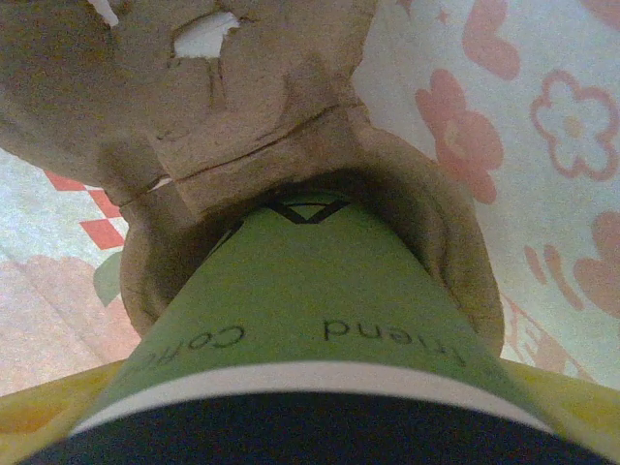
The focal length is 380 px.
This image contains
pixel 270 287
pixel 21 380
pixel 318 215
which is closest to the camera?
pixel 270 287

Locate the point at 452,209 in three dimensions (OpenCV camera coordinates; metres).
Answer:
(0.040, -0.007, 0.103)

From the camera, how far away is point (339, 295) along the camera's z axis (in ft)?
0.220

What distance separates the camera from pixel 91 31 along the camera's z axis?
0.102 metres

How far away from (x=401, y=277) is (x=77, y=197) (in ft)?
0.440

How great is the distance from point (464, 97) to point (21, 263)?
19.2cm

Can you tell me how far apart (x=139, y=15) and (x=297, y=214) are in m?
0.069

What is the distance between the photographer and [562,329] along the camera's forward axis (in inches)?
6.36

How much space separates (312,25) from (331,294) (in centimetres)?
7.6

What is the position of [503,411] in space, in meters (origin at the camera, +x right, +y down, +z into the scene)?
(0.028, 0.025, 0.053)

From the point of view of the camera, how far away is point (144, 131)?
0.361ft

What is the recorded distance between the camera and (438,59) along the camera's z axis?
5.05 inches

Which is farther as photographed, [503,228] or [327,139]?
[503,228]

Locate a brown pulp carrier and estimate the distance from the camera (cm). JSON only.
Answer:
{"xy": [195, 107], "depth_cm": 10.9}

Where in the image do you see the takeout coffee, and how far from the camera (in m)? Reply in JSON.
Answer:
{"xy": [300, 291], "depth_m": 0.068}

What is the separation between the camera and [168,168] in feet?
0.364

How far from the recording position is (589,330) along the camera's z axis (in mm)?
161

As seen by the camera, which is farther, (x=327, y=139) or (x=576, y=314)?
(x=576, y=314)

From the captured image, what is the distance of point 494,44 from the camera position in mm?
125
